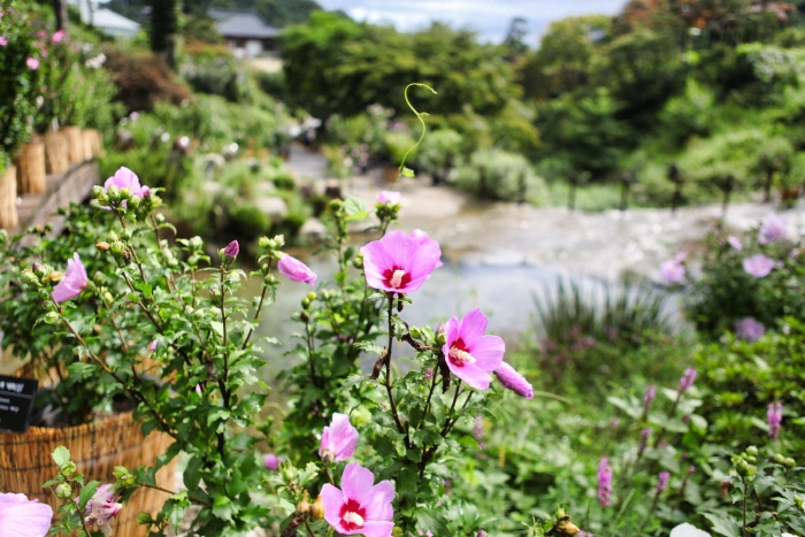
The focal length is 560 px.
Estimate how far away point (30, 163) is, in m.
3.377
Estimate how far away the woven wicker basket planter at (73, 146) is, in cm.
447.7
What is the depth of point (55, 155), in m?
4.105
